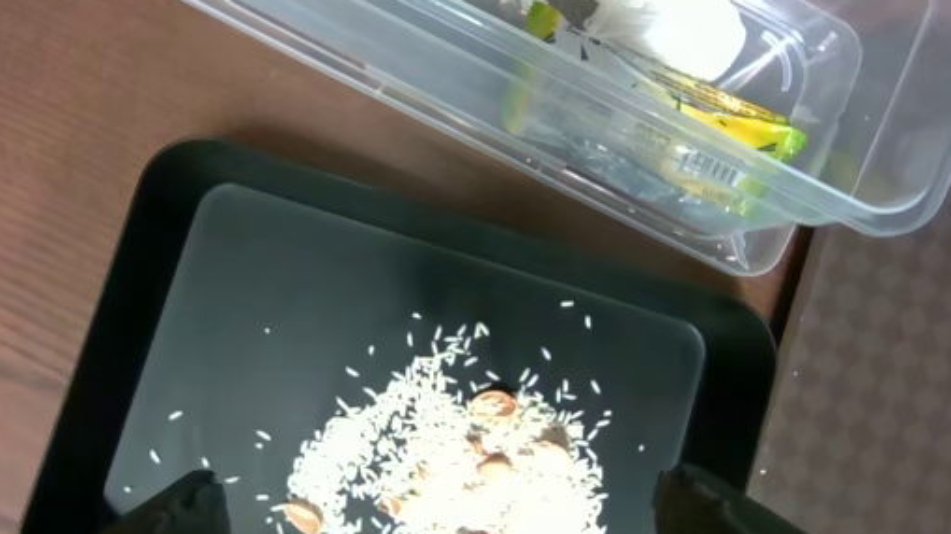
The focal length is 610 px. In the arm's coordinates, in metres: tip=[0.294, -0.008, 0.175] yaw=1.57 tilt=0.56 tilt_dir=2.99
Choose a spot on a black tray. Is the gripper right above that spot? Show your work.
Black tray: at (271, 247)
Spot straight below the gripper: (396, 395)
Gap right in the picture ~ -0.058 m
Gap up in the picture ~ 0.067 m
Picture right, in the arm's axes = (cos(yaw), sin(yaw)) = (cos(1.57), sin(1.57)) = (0.001, 1.000)
Picture up, in the arm's axes = (-sin(yaw), cos(yaw)) = (-1.000, 0.001)
Move = gap right * picture right + gap up * picture up = -0.058 * (0.001, 1.000) + 0.067 * (-1.000, 0.001) = (-0.067, -0.058) m
Target = tip + move = (0.294, -0.008) + (-0.067, -0.058) = (0.227, -0.066) m
Length of the move = sqrt((-0.067)**2 + (-0.058)**2) = 0.089 m
Lined up (within 0.02 m)? 0.089 >= 0.02, so no
